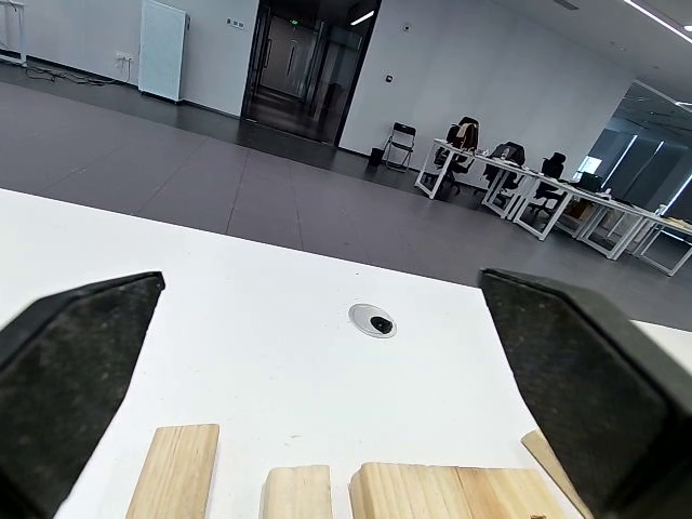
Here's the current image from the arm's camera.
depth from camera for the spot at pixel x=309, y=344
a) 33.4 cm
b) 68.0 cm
a) 33.4 cm

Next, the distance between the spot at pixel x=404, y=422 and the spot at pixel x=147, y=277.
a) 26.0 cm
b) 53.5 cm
a) 26.0 cm

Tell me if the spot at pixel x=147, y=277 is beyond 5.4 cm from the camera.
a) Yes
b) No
a) Yes

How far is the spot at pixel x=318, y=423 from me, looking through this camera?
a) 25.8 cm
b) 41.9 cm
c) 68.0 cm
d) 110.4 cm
a) 25.8 cm

